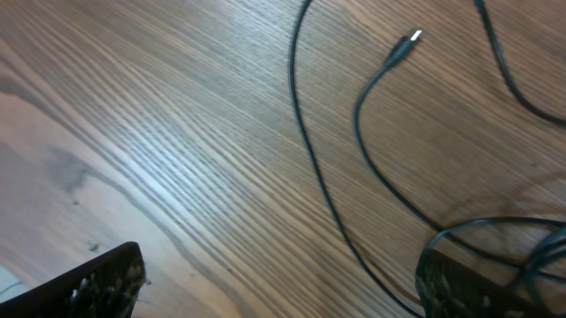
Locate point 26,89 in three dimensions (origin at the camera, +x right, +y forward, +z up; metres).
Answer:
(-0.251, 0.277, 0.069)

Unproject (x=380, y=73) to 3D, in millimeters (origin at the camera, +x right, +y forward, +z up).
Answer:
(68, 200, 60)

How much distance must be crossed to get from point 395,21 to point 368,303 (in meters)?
0.214

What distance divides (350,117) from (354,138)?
15 millimetres

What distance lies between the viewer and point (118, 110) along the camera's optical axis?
256 mm

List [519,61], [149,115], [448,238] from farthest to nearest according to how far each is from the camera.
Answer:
[149,115] > [448,238] > [519,61]

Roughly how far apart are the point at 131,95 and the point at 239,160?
114mm

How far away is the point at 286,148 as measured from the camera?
22.6 centimetres

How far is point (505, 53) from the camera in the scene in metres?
0.182

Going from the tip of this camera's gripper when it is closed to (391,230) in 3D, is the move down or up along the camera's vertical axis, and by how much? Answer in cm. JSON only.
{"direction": "down", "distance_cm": 2.0}

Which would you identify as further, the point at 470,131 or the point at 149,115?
the point at 149,115

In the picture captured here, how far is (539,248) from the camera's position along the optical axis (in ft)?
0.640

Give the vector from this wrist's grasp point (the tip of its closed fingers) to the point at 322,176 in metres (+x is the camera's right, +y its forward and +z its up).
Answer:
(0.031, 0.127, 0.021)

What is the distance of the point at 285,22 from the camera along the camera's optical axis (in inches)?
8.29

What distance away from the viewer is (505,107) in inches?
7.34

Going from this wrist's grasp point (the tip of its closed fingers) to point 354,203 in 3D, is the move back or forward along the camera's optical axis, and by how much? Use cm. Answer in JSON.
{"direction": "forward", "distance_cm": 12.5}

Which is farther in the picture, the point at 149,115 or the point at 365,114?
the point at 149,115

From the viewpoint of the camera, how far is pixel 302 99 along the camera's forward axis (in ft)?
0.710

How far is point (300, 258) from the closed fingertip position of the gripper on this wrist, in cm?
15.2

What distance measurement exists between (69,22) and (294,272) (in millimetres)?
297

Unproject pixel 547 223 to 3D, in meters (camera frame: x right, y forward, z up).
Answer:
(0.178, 0.192, -0.043)

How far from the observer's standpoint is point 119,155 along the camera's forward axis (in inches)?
10.40

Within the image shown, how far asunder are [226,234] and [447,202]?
177 mm

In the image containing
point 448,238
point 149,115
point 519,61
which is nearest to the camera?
point 519,61

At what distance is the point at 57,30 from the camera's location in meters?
0.258

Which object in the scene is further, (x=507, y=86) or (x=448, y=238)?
(x=448, y=238)

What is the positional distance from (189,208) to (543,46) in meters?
0.282
